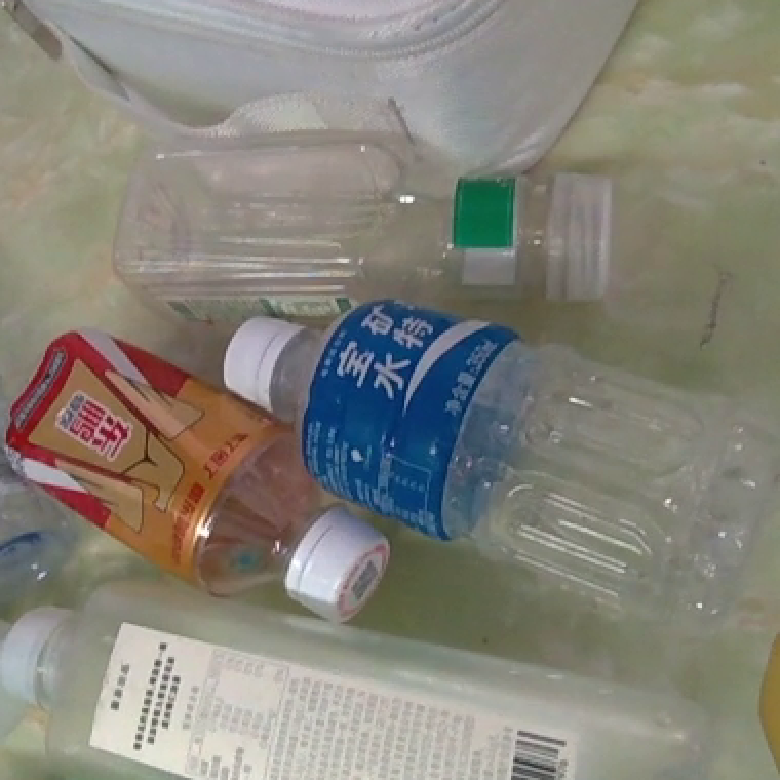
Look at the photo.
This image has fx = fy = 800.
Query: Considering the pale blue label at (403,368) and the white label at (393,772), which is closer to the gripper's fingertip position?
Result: white label
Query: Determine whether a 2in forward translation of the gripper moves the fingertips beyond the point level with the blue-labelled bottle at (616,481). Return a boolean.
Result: false
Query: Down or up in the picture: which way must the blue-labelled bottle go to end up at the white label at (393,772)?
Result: down
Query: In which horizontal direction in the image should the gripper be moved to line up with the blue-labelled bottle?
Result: right
